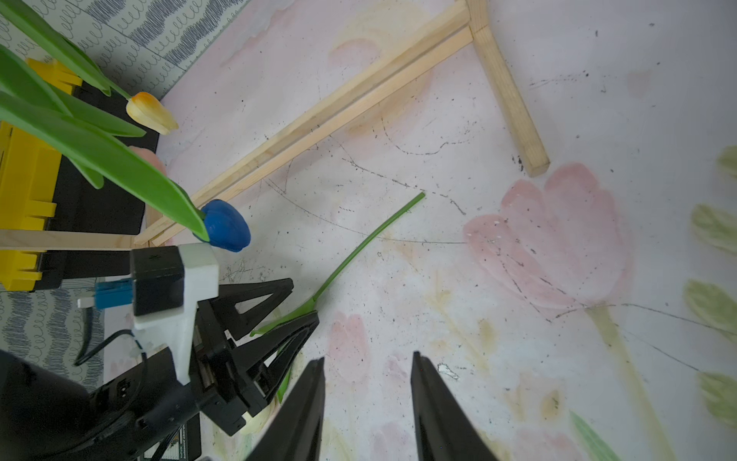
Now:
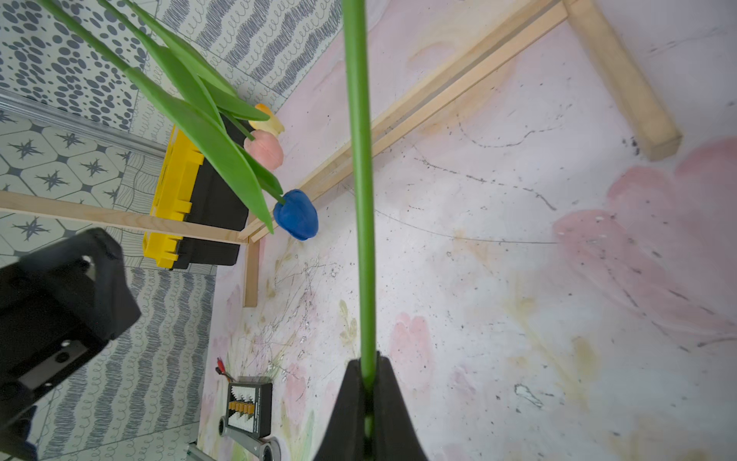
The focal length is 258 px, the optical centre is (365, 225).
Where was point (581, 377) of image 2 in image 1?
[485, 350]
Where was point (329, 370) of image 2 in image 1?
hidden
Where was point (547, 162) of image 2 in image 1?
[458, 172]
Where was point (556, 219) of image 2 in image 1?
[465, 222]
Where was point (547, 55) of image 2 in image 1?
[456, 73]
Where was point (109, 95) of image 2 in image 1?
out of view
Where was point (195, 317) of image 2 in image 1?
[79, 342]
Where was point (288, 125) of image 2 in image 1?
[190, 107]
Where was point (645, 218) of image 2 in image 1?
[526, 222]
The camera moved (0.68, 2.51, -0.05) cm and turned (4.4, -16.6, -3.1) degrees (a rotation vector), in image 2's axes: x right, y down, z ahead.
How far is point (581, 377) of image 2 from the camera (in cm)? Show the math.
Same point in image 1: (485, 350)
Lens distortion: small, but non-square pixels can throw off triangulation
Depth by eye ≈ 16.8 cm
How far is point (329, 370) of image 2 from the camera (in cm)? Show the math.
Same point in image 1: hidden, so can't triangulate
Depth by eye ≈ 33.7 cm
